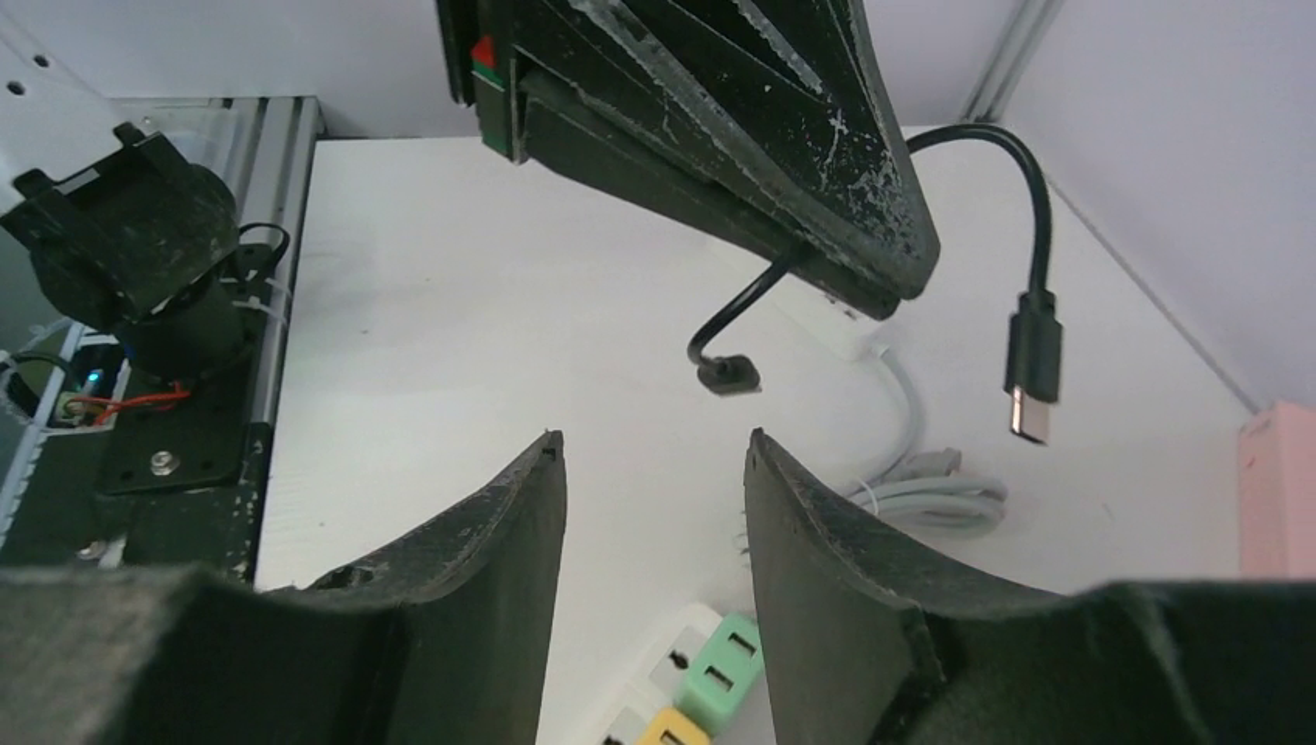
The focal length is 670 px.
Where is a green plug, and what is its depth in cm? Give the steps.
Pixel: (723, 671)
Endpoints: (697, 656), (750, 689)
Size in pixels = sqrt((750 - 697)^2 + (689 - 656)^2) = 62 px
Actual size: about 2.5 cm
Distance from the camera = focal length * actual size / size in pixels = 670 * 2.5 / 62 = 27.0 cm
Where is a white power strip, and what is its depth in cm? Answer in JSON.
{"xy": [824, 317], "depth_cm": 49.5}
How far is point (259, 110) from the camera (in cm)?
60.0
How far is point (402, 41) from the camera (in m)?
0.596
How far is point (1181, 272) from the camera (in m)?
0.576
